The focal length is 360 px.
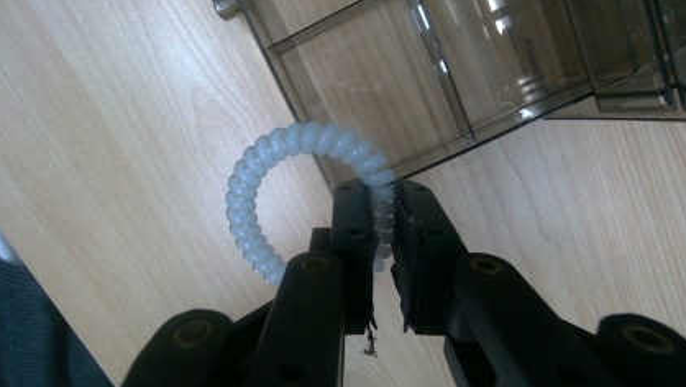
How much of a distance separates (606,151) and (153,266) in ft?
0.795

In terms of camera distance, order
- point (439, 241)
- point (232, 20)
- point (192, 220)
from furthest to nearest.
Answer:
1. point (192, 220)
2. point (232, 20)
3. point (439, 241)

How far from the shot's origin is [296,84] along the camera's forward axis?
16.9cm

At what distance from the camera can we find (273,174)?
0.179 metres

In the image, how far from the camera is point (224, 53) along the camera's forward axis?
16.5 cm

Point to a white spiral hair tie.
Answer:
(304, 140)

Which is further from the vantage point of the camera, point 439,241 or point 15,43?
point 15,43

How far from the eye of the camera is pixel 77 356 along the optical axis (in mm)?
258

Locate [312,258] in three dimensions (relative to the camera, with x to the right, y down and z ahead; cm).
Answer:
(-0.6, 1.3, 7.4)

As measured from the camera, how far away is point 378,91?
0.560 feet

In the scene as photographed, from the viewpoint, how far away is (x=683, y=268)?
196 millimetres

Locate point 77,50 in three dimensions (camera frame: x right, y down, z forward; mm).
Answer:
(-122, -66, 164)

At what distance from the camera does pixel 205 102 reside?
0.559 ft

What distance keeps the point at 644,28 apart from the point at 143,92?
19.5cm

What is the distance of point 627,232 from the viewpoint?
7.49 inches

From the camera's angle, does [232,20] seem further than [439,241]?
Yes

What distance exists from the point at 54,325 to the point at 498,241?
0.290 metres

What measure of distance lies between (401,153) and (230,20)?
0.101 metres
